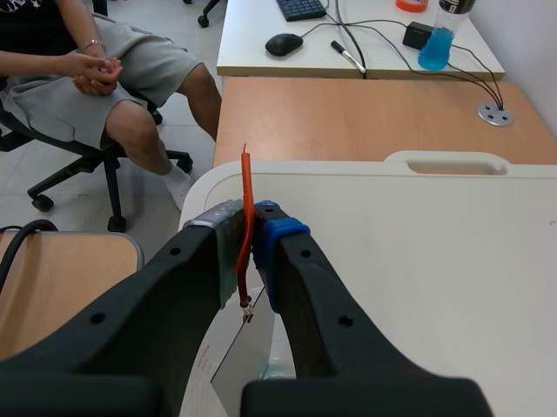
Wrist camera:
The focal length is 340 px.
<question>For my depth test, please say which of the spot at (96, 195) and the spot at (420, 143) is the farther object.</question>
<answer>the spot at (96, 195)</answer>
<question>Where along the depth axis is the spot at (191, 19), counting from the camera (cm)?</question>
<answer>220.3 centimetres</answer>
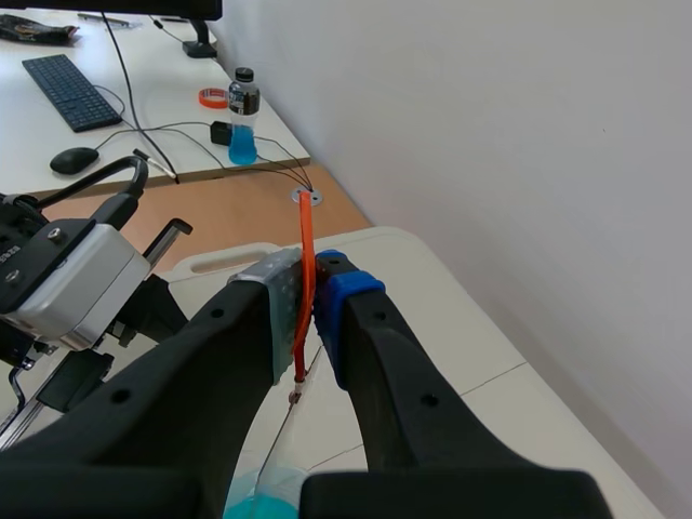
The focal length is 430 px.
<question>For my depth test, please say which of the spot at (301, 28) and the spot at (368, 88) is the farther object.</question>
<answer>the spot at (301, 28)</answer>
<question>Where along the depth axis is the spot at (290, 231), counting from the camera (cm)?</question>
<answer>90.7 centimetres</answer>
